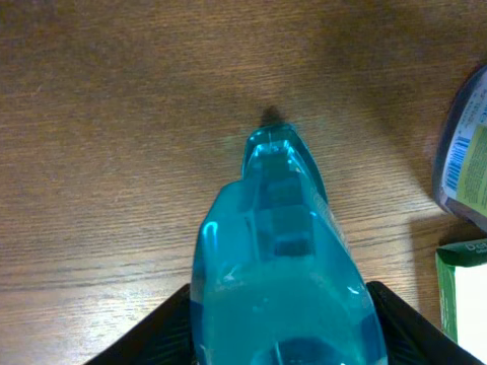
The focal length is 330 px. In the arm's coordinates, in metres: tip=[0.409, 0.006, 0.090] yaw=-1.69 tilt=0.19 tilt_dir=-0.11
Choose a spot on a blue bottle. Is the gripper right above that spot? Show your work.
Blue bottle: at (283, 310)
Where the gripper would land: (283, 299)
Offset right in the image ~ 0.001 m
Offset up in the image ~ 0.012 m (measured parallel to the ground, though from here the point appears below the landing spot)
Image right, in the arm's axes = (cos(yaw), sin(yaw)) = (cos(-1.69), sin(-1.69)) = (-0.119, -0.993)
Image up, in the arm's axes = (-sin(yaw), cos(yaw)) = (0.993, -0.119)
Move = offset right * image right + offset up * image up = 0.001 * (-0.119, -0.993) + 0.012 * (0.993, -0.119) = (0.012, -0.002) m
Goal = tip + move = (0.409, 0.006) + (0.012, -0.002) = (0.421, 0.004) m
Distance to move = sqrt(0.012**2 + (-0.002)**2) = 0.012 m
Lined up (within 0.02 m)? 0.012 < 0.02, so yes
